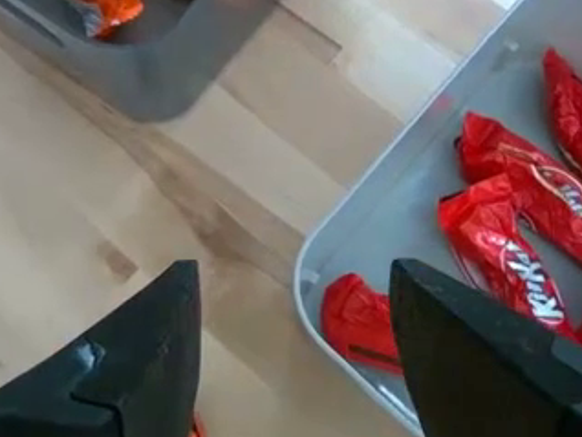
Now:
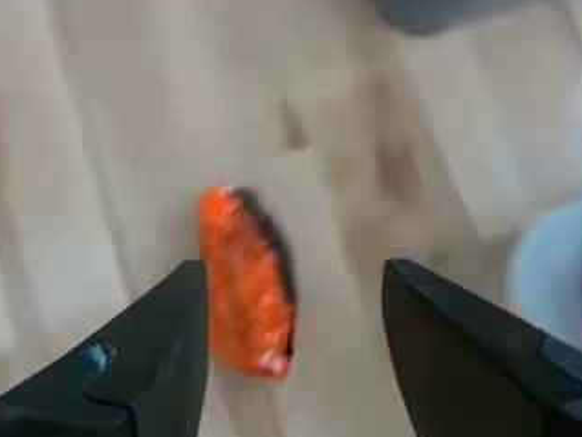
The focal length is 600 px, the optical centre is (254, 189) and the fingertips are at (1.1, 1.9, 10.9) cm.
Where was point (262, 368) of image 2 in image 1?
out of view
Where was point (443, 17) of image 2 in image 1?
[194, 86]
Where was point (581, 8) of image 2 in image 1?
[301, 2]
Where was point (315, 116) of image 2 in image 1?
[125, 237]
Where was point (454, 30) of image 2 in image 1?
[209, 89]
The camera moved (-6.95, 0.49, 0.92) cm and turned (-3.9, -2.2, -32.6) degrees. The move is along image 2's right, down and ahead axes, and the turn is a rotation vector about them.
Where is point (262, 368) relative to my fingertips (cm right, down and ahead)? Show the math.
Match in image 1: out of view, so can't triangulate
Depth ≈ 21.6 cm
Right of the camera = (x − centre x) × depth ÷ focal length = (262 − 254) × 21.6 ÷ 600 = 0.3 cm
Down from the camera = (y − centre y) × depth ÷ focal length = (368 − 189) × 21.6 ÷ 600 = 6.4 cm
Offset = (right, down, depth) − fingertips = (0.3, 6.4, 21.6) − (1.1, 1.9, 10.9) = (-0.8, 4.5, 10.7) cm
Would the fingertips close on that exact spot? no
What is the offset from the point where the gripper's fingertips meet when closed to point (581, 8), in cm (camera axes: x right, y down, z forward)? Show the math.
Match in image 1: (301, 2)
Lens distortion: small
Without the rotation = (301, 2) rotated by (3.9, 2.2, 32.6) degrees = (432, 20)
Shift in x = 432 − 581 = -149 px
Pixels from centre = 432 − 254 = 178 px
Depth = (focal length × move right − pixels from centre × move ahead) ÷ shift = (600 × (-6.95) − 178 × 0.92) ÷ (-149) = (-4170 − 163.76) ÷ (-149) = -4333.76 ÷ (-149) = 29.1 cm
Right of the camera ≈ 16.0 cm
Down from the camera ≈ -8.9 cm
Offset = (right, down, depth) − fingertips = (16.0, -8.9, 29.1) − (1.1, 1.9, 10.9) = (14.9, -10.8, 18.2) cm
Would the fingertips close on that exact spot? no
